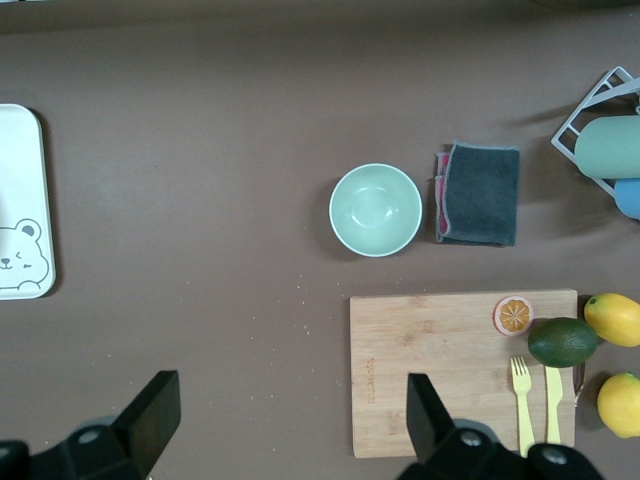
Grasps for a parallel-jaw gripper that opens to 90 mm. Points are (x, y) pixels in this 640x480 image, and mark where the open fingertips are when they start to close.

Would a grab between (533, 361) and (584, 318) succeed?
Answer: Yes

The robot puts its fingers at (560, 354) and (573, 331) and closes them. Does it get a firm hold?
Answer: No

